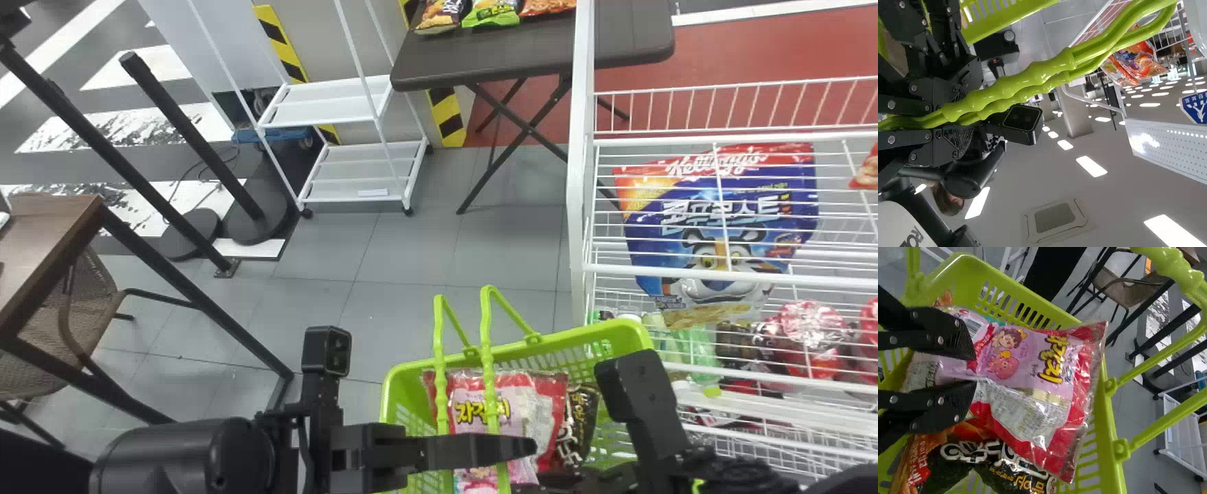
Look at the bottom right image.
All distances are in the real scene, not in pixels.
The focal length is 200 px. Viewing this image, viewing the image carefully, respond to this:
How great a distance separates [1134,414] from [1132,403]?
0.09m

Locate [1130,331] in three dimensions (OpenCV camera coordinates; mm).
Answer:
(937, -409, 2218)

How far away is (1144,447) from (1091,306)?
143.4 centimetres

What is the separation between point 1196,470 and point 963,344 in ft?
6.05

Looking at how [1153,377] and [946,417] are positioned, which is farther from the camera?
[1153,377]

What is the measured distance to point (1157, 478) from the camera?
1.37 m

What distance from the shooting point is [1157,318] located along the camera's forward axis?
8.696 feet

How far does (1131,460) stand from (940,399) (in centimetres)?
151.7

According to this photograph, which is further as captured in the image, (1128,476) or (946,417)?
(1128,476)

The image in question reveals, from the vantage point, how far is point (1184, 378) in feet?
7.05

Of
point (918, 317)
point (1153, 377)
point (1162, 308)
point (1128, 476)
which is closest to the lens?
point (918, 317)

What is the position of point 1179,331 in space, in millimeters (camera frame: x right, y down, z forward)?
(1835, -508, 2736)

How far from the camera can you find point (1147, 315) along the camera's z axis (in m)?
2.58

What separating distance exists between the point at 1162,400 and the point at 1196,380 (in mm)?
356

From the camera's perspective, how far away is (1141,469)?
4.462 ft

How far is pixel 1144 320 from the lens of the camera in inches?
97.12

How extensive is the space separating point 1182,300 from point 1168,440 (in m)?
2.85

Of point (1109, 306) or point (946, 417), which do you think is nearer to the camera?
point (946, 417)

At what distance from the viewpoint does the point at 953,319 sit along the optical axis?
0.14 meters

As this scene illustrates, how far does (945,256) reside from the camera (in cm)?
156.6

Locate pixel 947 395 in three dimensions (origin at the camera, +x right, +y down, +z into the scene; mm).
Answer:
(-66, 18, 136)

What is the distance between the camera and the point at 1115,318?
2.19 meters

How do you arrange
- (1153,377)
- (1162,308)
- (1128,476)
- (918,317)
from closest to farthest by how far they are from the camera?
(918,317)
(1128,476)
(1153,377)
(1162,308)
